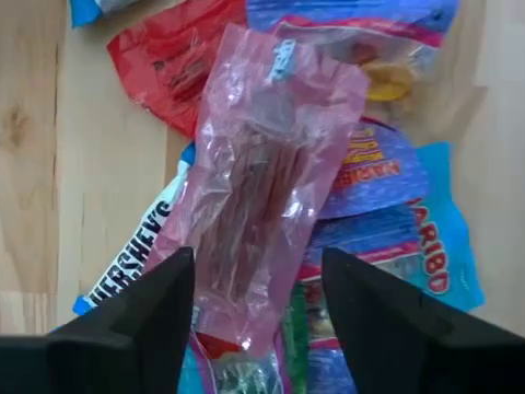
**Question:** Along the gripper's forward direction, how far do the fingertips have left to the blue-and-silver mini bar @ [131, 263]?
**Answer:** 29 mm

**Question:** In the wrist camera image, what side-to-side and up-down translation aligns the tool tip with the blue-and-silver mini bar @ [131, 263]?
**Answer:** left 49 mm / down 17 mm

**Question:** How far forward until the jaws are level with the red packet @ [164, 59]?
**Answer:** 49 mm

